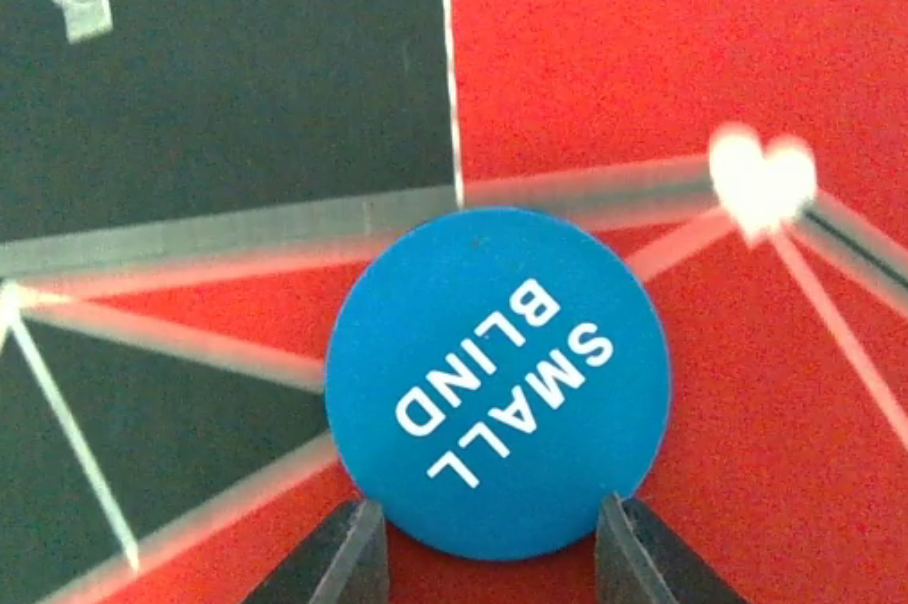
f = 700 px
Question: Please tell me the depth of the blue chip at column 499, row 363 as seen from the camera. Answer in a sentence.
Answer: The depth of the blue chip at column 499, row 363 is 9.5cm.

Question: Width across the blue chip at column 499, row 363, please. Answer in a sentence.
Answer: The blue chip at column 499, row 363 is approximately 4.7cm in width.

